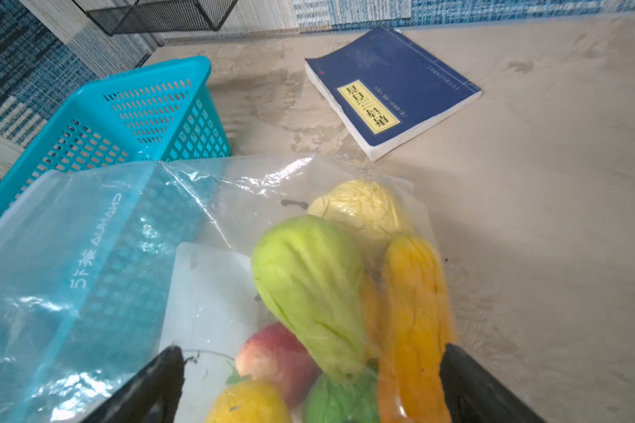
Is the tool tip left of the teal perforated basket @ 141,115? No.
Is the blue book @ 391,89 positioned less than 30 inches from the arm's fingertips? Yes.
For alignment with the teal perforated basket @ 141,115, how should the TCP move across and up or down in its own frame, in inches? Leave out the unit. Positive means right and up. [-9.5, 1.3]
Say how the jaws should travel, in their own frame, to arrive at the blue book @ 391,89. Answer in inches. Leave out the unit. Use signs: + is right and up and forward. [3.8, 2.7, 10.8]
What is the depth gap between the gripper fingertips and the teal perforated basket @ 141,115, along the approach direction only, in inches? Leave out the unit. 13.5
